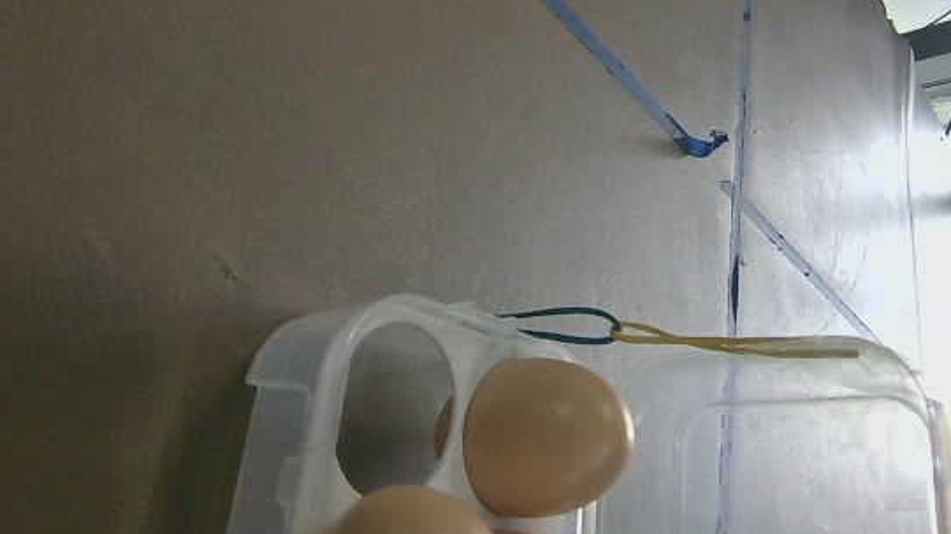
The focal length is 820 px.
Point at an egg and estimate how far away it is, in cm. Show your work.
Position in the image: (545, 429)
Edge pixels: (463, 438), (631, 438)
Size in pixels = 631 − 463 = 168 px
True size ≈ 4.7 cm
Distance = focal length × true size ÷ size in pixels = 820 × 4.7 ÷ 168 = 22.9 cm
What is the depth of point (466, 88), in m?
0.292
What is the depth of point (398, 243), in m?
0.253
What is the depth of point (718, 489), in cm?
39.5
